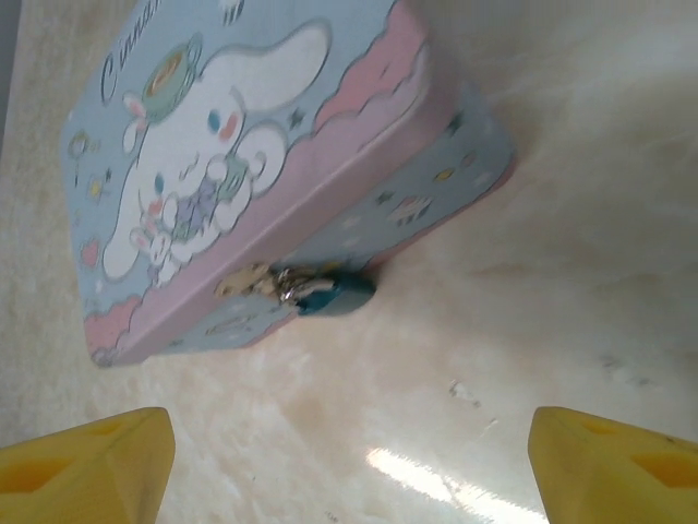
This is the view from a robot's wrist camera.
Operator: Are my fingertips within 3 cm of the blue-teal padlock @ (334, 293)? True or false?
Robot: False.
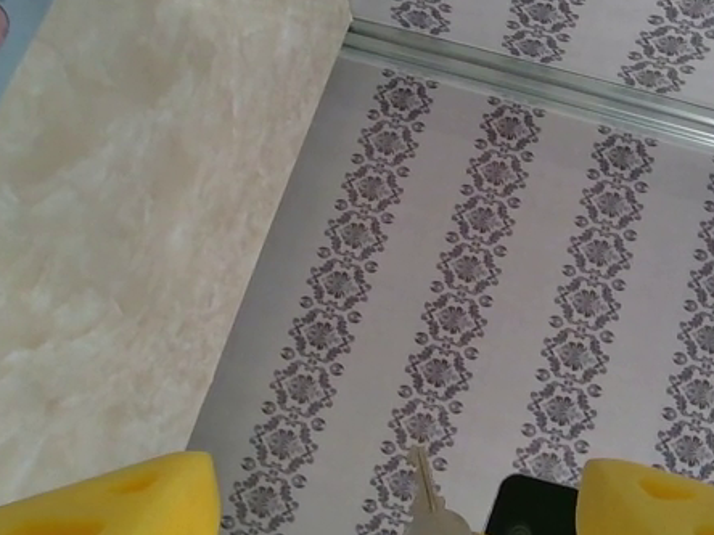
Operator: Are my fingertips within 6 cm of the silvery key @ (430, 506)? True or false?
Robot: True.
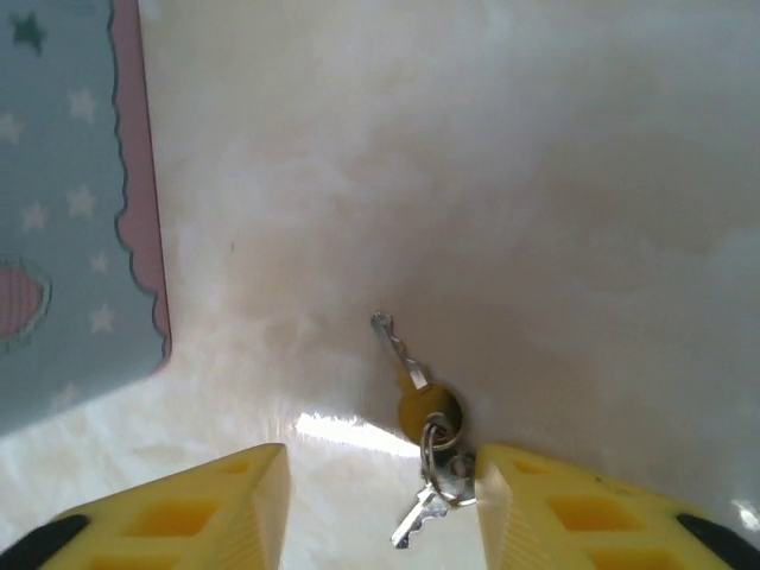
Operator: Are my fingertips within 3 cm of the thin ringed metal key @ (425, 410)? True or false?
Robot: True.
